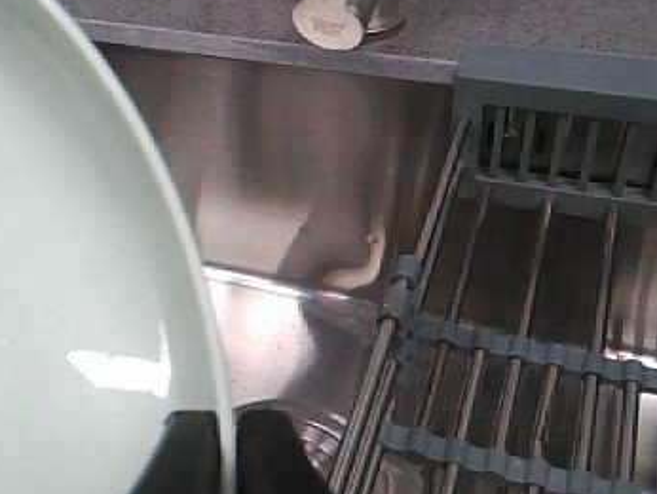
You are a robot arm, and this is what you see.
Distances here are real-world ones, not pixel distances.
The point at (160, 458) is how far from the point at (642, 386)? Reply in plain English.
The 3D distance between the point at (642, 386) and the point at (160, 458) comes to 39.3 centimetres.
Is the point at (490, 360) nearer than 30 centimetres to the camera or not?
No.
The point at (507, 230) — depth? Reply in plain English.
The point at (507, 230) is at a depth of 58.2 centimetres.
